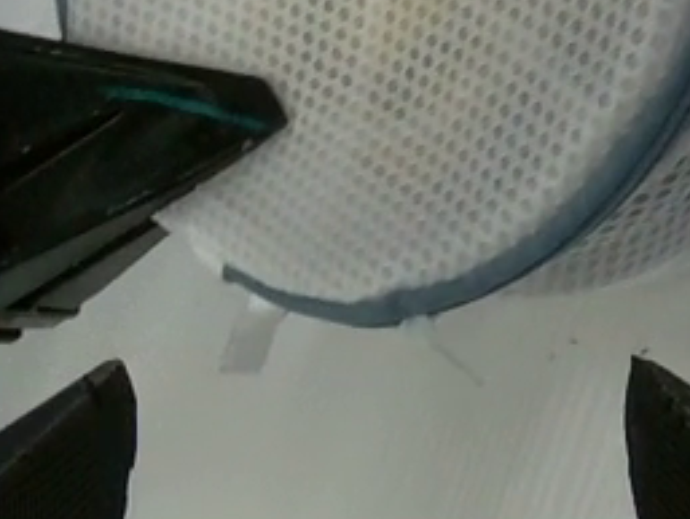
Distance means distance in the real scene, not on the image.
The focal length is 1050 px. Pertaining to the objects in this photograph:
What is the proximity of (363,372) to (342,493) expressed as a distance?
41mm

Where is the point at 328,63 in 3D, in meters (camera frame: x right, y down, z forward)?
(-0.003, -0.040, 0.213)

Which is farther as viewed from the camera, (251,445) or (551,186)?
(251,445)

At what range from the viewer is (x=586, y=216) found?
0.601ft

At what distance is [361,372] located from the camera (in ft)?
1.17

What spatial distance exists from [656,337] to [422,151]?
0.361 ft

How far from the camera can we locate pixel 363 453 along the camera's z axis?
34.9cm

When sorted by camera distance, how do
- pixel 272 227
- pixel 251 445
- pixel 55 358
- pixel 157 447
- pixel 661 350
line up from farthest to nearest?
pixel 55 358, pixel 157 447, pixel 251 445, pixel 661 350, pixel 272 227

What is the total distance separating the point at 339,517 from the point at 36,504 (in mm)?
252

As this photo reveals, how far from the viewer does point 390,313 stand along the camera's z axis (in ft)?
0.69

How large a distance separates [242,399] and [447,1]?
234 millimetres

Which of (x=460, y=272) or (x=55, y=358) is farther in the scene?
(x=55, y=358)

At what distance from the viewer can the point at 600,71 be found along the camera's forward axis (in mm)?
177

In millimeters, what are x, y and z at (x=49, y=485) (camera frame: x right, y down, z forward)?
(-31, 24, 113)

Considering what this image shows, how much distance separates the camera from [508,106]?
0.19 metres

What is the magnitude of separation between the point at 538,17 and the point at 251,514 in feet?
0.82

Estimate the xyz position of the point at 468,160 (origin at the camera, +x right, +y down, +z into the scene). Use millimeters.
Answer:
(23, -19, 196)

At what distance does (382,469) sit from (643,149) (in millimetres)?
191

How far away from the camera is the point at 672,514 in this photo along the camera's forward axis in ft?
0.41

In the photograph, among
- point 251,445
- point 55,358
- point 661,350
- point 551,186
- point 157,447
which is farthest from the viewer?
point 55,358

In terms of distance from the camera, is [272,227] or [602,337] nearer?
[272,227]

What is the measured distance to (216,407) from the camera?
409 millimetres

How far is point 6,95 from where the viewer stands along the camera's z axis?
0.24 metres
